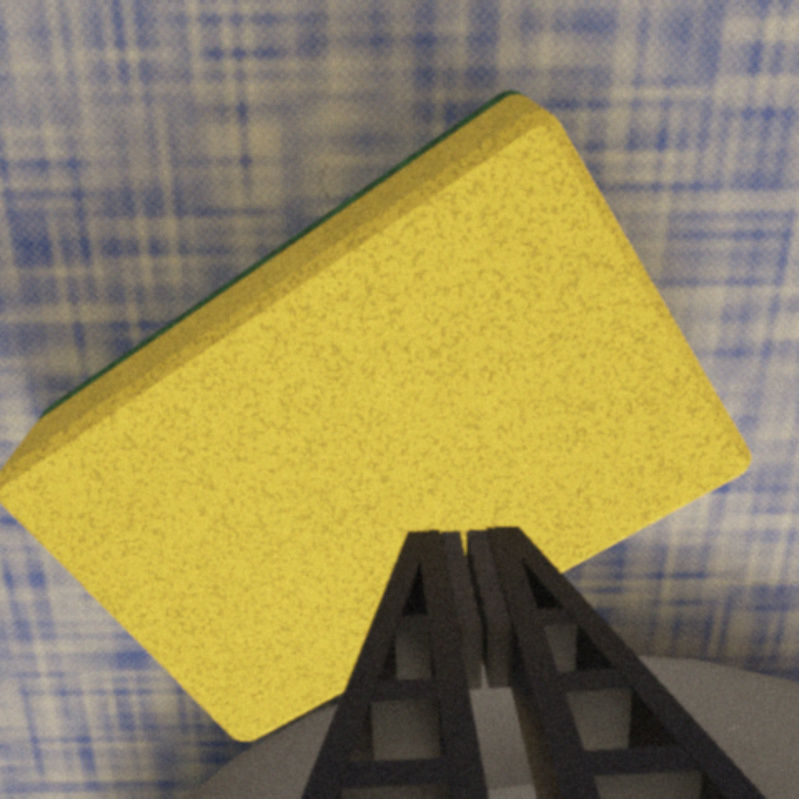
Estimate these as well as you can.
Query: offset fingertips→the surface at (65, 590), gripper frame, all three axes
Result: left: 7.8 cm, then down: 5.8 cm, then forward: 8.2 cm
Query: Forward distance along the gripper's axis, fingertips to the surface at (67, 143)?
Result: 7.8 cm
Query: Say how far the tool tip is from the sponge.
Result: 4.8 cm
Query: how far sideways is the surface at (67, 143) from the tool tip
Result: left: 6.4 cm
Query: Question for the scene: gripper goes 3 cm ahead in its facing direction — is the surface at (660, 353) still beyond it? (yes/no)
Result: yes
